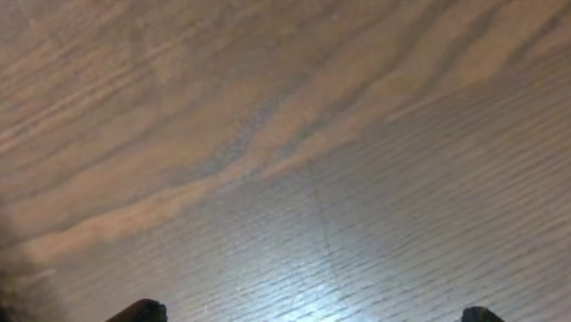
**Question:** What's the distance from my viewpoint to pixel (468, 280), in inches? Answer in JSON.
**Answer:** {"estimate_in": 9.8}

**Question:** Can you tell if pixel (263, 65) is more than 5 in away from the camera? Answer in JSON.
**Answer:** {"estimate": true}

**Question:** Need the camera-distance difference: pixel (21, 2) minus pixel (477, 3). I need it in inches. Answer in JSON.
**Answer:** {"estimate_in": 1.5}

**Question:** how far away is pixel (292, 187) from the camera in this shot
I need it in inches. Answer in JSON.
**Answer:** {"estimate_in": 10.2}

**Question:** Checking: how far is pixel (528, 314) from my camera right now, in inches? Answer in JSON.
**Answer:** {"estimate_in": 9.7}

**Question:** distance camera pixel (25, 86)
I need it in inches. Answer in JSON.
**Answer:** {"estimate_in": 10.9}

